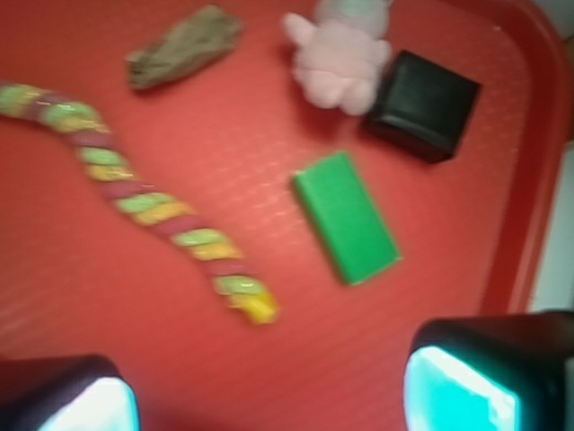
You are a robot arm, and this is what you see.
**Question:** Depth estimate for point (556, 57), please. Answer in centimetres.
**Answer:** Depth: 19.6 cm.

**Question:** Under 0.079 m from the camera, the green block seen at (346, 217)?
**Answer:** Nope

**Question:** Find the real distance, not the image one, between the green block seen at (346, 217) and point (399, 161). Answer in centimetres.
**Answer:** Close to 5.2 cm.

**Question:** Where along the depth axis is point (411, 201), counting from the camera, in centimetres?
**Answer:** It's 19.6 cm away.

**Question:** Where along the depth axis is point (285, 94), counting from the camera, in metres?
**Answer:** The camera is 0.196 m from point (285, 94).

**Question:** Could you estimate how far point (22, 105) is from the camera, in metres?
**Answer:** Roughly 0.167 m.

